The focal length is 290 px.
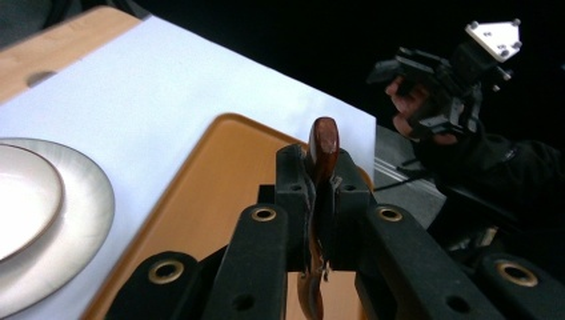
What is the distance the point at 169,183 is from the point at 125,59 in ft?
0.838

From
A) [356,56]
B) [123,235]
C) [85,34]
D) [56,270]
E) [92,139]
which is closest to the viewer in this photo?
[56,270]

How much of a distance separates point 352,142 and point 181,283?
50.2 cm

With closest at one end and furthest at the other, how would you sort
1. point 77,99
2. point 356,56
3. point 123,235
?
point 123,235, point 77,99, point 356,56

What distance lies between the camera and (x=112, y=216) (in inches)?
11.09

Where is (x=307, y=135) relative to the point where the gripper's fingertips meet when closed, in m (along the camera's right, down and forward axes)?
(0.032, -0.050, 0.384)

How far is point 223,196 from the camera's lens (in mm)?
366

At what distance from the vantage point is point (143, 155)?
0.367 metres

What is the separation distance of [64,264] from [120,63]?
328 millimetres

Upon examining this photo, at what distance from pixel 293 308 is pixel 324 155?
0.901 ft

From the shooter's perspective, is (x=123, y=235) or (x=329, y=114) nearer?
(x=123, y=235)

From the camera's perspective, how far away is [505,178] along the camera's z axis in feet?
1.459

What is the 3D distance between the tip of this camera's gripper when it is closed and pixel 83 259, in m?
0.247

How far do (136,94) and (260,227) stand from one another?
1.430 ft

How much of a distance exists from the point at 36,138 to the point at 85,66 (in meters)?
0.151

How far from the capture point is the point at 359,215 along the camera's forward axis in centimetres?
7.9

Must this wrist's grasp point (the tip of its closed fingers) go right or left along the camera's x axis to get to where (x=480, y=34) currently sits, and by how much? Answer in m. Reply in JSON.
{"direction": "right", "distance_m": 0.211}

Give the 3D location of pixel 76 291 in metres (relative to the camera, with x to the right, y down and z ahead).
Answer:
(-0.184, 0.117, 0.256)

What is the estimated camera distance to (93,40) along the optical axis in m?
0.496

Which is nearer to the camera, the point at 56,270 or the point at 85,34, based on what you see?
the point at 56,270

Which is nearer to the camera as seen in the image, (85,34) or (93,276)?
(93,276)

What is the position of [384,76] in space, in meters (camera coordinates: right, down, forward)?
(0.125, -0.103, 0.355)

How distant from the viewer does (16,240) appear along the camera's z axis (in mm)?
212

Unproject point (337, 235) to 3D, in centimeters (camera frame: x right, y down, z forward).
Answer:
(1.5, 2.1, 7.9)

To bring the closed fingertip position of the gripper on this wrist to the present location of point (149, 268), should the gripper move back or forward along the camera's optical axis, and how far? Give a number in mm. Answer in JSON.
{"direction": "back", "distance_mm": 59}

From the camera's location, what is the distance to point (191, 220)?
0.331 meters

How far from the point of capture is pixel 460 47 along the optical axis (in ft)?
1.113
